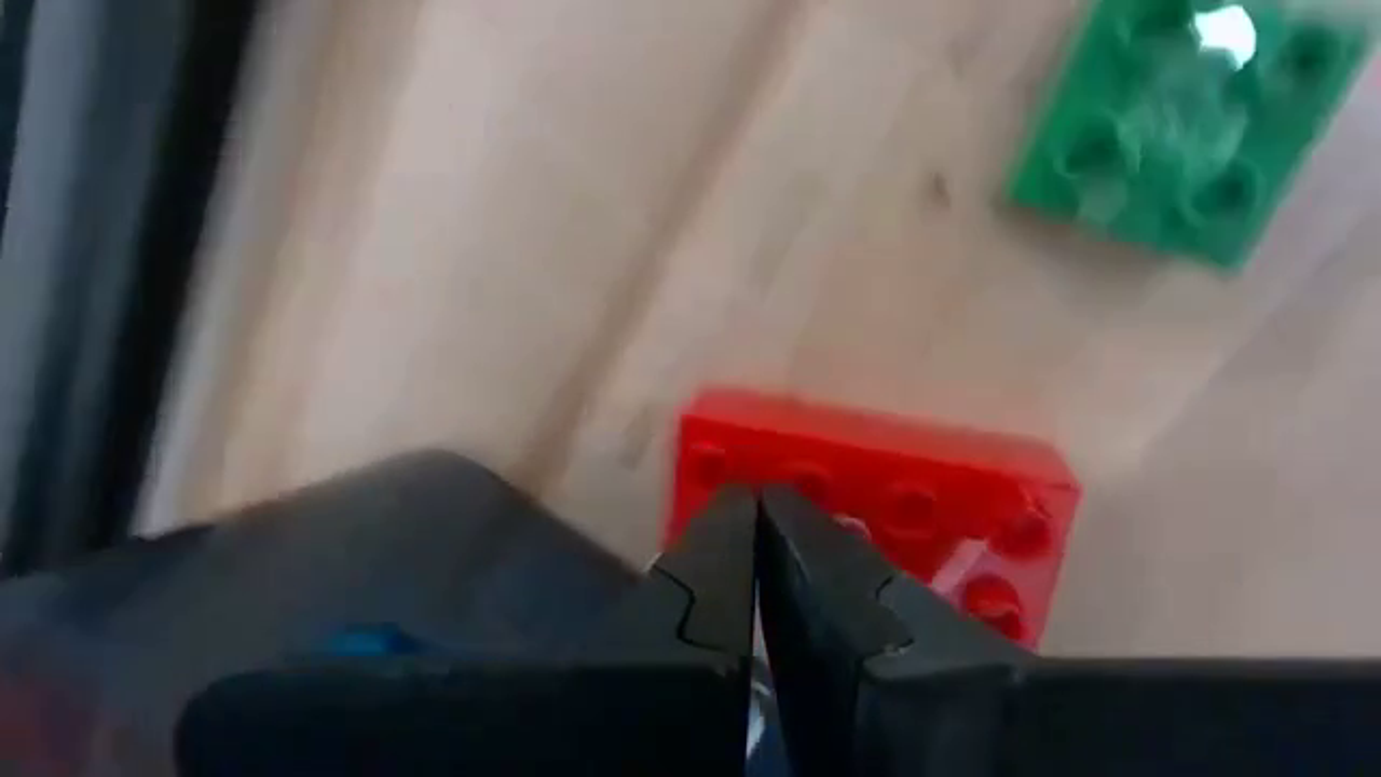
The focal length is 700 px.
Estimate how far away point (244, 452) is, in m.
0.169
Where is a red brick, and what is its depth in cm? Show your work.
Pixel: (866, 480)
Endpoints: (675, 446), (1062, 552)
Apparent span = sqrt((1062 - 675)**2 + (552 - 446)**2) = 401 px
Real span ~ 6.1 cm
Distance = focal length * real span / apparent span = 700 * 6.1 / 401 = 10.6 cm
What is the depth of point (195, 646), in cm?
8.5
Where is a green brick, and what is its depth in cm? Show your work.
Pixel: (1177, 108)
Endpoints: (1064, 61), (1307, 156)
Apparent span = sqrt((1307 - 1064)**2 + (156 - 61)**2) = 261 px
Real span ~ 3.1 cm
Distance = focal length * real span / apparent span = 700 * 3.1 / 261 = 8.3 cm
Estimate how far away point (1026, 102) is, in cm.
10.8
